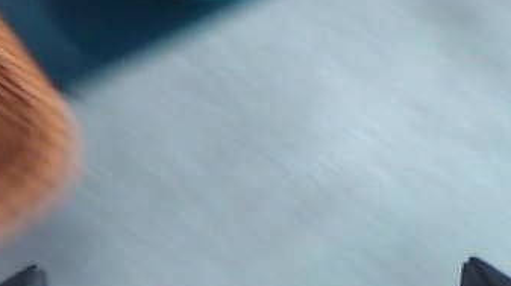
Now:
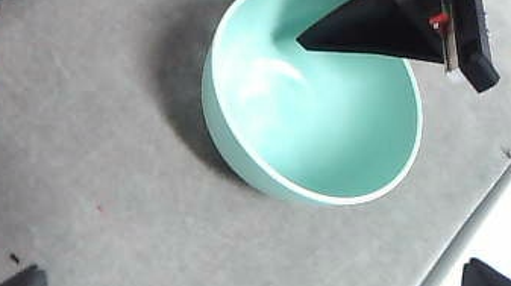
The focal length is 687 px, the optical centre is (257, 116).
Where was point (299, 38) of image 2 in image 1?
moved
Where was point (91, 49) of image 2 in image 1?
[161, 136]
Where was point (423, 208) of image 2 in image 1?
out of view
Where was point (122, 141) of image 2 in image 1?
[186, 226]
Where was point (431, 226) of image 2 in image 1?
out of view
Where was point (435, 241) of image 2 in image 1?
out of view
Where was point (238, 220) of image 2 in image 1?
out of view
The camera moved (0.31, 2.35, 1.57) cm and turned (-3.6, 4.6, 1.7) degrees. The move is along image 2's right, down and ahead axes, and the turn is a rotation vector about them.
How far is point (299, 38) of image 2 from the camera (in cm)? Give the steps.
Same point in image 1: it moved, so can't triangulate
Estimated depth ≈ 36.6 cm
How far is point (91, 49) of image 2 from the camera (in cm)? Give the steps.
Same point in image 1: (161, 136)
Lens distortion: small
With the camera's turn undone = (161, 136) rotated by (3.6, -4.6, -1.7) degrees = (104, 96)
Shift in y = 96 - 49 = 47 px
Pixels from centre = 96 - 116 = -20 px
Depth = (focal length × move down - pixels from centre × move ahead) / shift = (687 × 2.35 - (-20) × 1.57) / 47 = (1614.45 - (-31.4)) / 47 = 1645.85 / 47 = 35.0 cm
